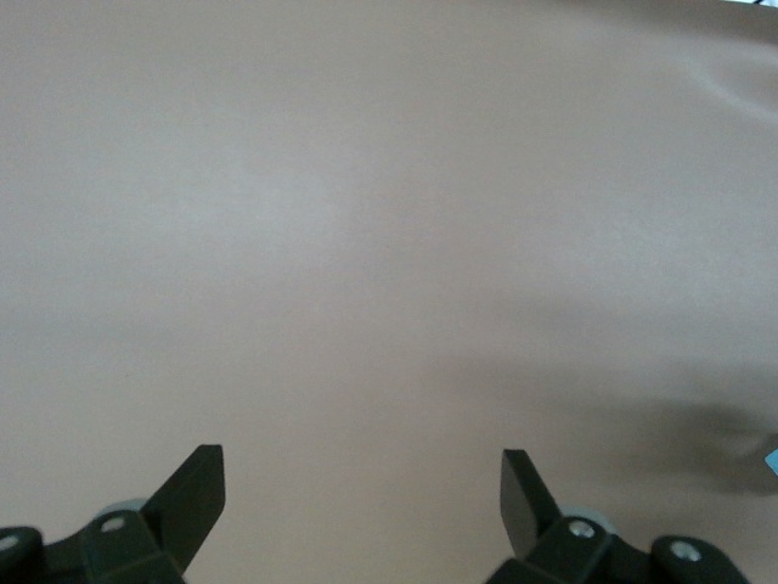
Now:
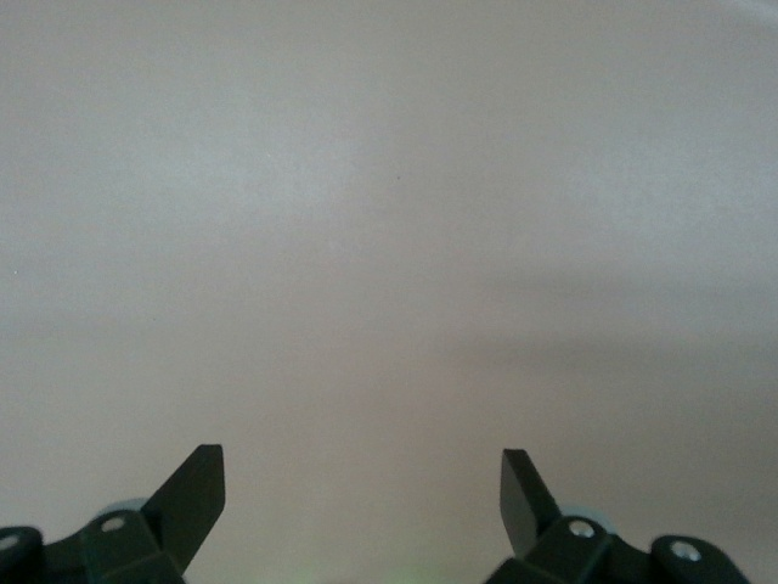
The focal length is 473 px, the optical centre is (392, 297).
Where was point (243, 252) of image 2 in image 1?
[226, 312]
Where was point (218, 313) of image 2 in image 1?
[195, 373]
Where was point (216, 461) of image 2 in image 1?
on the gripper
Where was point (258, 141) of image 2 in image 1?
[249, 202]
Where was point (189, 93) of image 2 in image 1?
[182, 150]
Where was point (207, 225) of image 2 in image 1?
[191, 283]
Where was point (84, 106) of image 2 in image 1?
[75, 157]
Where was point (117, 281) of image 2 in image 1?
[92, 335]
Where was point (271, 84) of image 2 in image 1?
[266, 147]
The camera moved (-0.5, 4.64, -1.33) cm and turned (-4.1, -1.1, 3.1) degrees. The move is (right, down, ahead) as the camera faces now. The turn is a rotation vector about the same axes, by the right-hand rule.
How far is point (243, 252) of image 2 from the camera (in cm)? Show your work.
Same point in image 1: (226, 312)
Lens distortion: small
With the camera's turn undone = (226, 312) rotated by (4.1, 1.1, -3.1) degrees = (236, 287)
Shift in y = 287 − 252 = 35 px
Pixels from centre = 287 − 297 = -10 px
Depth = (focal length × move down − pixels from centre × move ahead) ÷ shift = (473 × 4.64 − (-10) × (-1.33)) ÷ 35 = (2194.72 − 13.3) ÷ 35 = 2181.42 ÷ 35 = 62.3 cm
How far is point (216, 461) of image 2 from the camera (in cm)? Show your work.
Same point in image 1: it moves with the camera, so can't triangulate
Depth ≈ 14.9 cm
